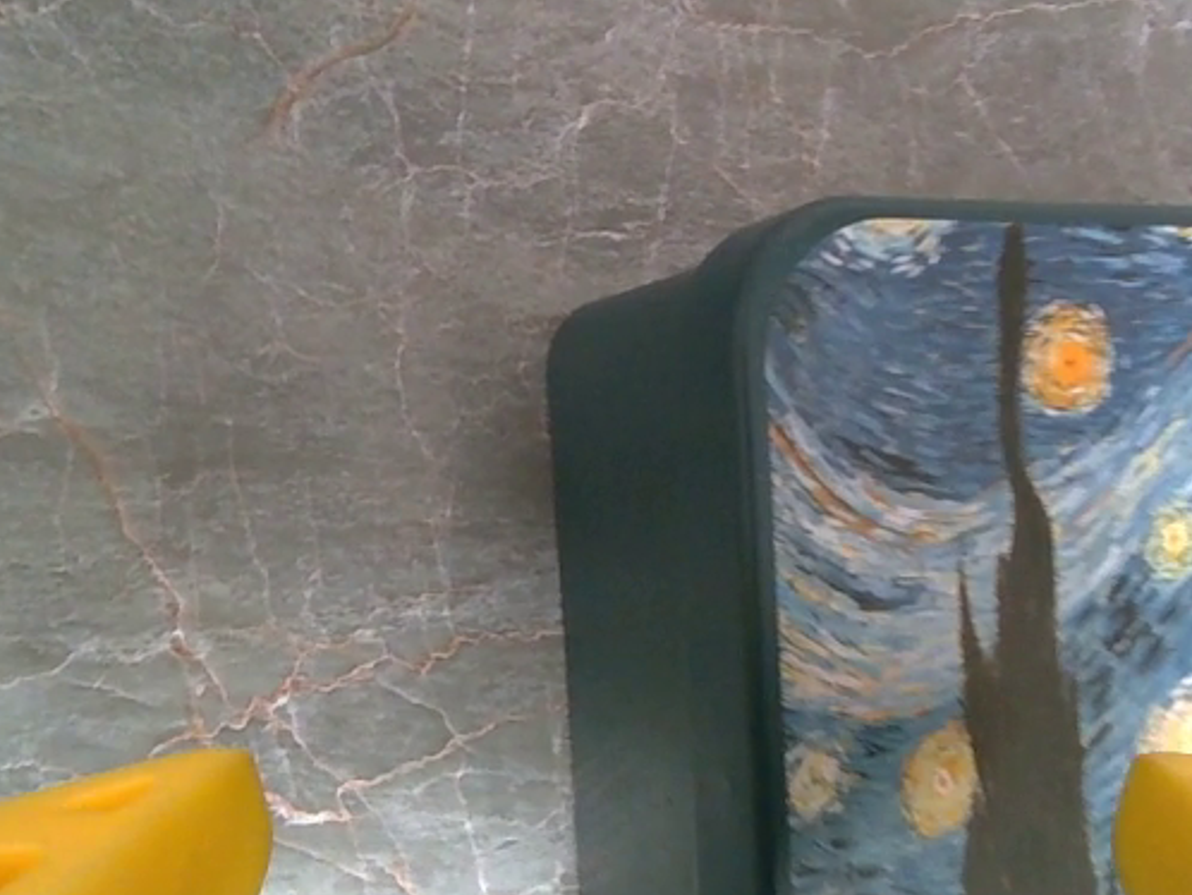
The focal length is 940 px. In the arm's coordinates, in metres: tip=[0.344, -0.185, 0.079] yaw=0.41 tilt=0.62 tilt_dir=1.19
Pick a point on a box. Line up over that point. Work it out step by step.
Box: pixel (1073, 594)
Spot straight below the gripper: (689, 798)
Error right in the image: about 0.044 m
Error up in the image: about 0.018 m
Image right, in the arm's axes = (cos(yaw), sin(yaw)) = (cos(0.41), sin(0.41)) = (0.917, 0.399)
Image up, in the arm's axes = (-sin(yaw), cos(yaw)) = (-0.399, 0.917)
Move = error right * image right + error up * image up = 0.044 * (0.917, 0.399) + 0.018 * (-0.399, 0.917) = (0.033, 0.034) m
Goal = tip + move = (0.344, -0.185) + (0.033, 0.034) = (0.377, -0.151) m
Distance to move = sqrt(0.033^2 + 0.034^2) = 0.047 m
Lined up before moving (within 0.02 m)? 0.047 >= 0.02, so no
